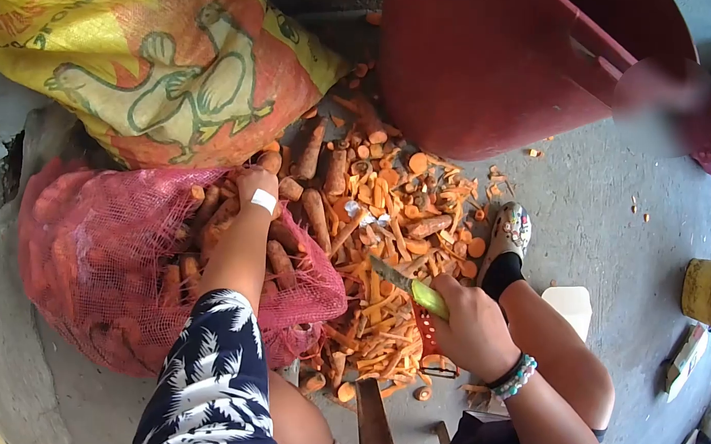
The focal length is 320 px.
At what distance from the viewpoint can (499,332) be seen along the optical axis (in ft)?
0.86

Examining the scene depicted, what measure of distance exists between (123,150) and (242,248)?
0.33 m

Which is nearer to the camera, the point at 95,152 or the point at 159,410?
the point at 159,410

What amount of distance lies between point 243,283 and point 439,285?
204mm

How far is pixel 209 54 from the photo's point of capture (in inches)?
15.59

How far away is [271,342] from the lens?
20.31 inches

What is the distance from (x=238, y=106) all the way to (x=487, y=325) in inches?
17.69

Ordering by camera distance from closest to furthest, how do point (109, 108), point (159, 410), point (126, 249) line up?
point (159, 410)
point (109, 108)
point (126, 249)

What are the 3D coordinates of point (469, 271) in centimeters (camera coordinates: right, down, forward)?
(25.8, 10.6, 66.9)

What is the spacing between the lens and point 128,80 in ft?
1.16

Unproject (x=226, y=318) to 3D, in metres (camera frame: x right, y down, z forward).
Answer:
(-0.110, 0.083, 0.246)

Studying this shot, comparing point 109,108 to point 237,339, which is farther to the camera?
point 109,108

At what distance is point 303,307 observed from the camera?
18.77 inches

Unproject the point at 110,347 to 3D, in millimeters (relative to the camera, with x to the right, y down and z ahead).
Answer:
(-416, 211, 388)

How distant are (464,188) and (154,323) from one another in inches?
26.02

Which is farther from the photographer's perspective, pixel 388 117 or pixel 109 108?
pixel 388 117

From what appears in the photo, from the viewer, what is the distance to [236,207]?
1.705 ft

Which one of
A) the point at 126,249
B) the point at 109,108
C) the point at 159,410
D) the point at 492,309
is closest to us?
the point at 159,410

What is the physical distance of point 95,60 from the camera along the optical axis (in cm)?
29.7

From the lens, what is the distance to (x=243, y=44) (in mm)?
393

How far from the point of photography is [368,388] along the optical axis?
0.64 metres

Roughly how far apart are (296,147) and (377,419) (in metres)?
0.60

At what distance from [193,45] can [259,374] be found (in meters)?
0.44
